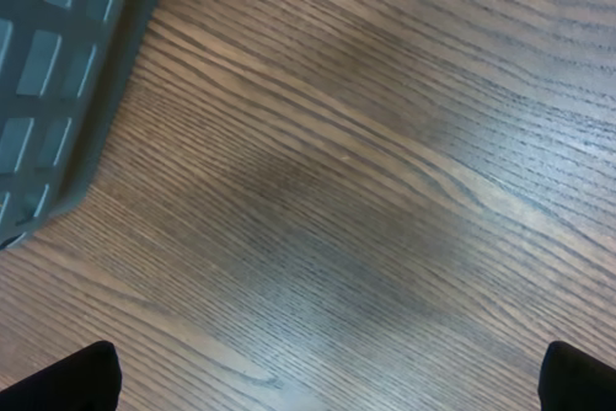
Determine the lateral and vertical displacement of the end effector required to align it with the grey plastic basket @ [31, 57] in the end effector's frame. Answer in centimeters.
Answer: It's 11.9 centimeters left and 6.2 centimeters up in the gripper's frame.
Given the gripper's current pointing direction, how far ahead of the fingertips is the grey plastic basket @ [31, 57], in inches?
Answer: Approximately 4.1 inches.
